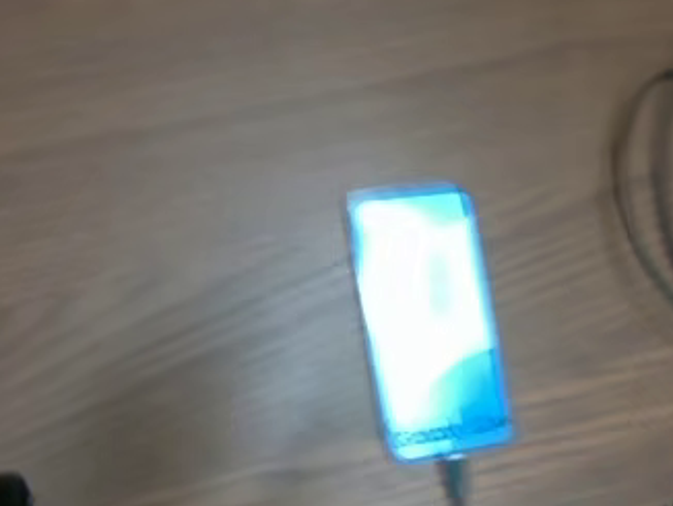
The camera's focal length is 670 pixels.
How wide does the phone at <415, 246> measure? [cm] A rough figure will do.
Approximately 8 cm
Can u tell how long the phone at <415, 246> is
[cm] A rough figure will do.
Approximately 16 cm
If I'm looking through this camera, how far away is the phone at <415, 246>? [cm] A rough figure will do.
Approximately 41 cm
